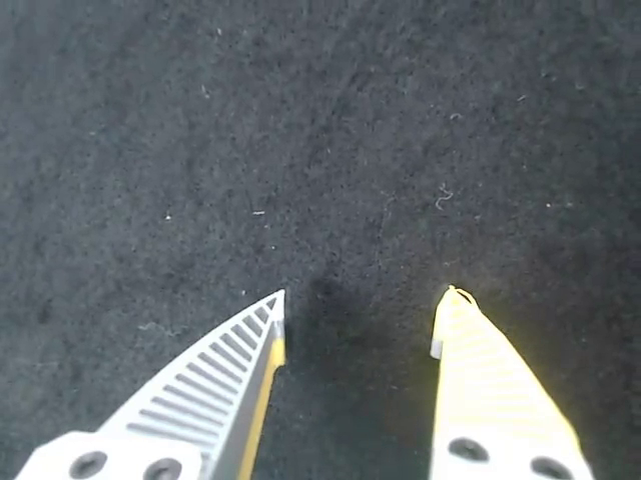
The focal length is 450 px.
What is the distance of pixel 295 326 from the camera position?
142 mm

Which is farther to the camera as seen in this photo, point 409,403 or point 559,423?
point 409,403

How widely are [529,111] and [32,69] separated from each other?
152 millimetres

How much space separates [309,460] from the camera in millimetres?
144

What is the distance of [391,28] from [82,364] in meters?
0.143

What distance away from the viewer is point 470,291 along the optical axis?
0.136 metres

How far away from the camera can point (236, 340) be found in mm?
107

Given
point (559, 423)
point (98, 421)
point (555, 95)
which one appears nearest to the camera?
point (559, 423)

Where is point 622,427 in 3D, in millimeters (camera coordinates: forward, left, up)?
(133, -92, -57)

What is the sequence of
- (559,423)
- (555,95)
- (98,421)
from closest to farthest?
(559,423) → (555,95) → (98,421)

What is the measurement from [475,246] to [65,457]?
0.368 feet

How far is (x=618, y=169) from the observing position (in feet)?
0.424

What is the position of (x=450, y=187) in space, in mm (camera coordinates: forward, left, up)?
(134, -41, 14)

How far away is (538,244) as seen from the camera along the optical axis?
13.3 cm

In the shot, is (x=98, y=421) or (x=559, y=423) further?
(x=98, y=421)

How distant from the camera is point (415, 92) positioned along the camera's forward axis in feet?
0.438

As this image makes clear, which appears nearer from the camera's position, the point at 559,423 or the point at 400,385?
the point at 559,423

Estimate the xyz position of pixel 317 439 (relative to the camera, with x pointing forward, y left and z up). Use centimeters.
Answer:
(14.4, -0.3, -6.4)

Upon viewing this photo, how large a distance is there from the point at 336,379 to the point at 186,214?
0.228 ft

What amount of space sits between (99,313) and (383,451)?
10.0cm

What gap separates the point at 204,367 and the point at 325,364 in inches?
2.12

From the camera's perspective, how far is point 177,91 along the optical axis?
140 millimetres

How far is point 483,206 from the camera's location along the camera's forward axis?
0.134m
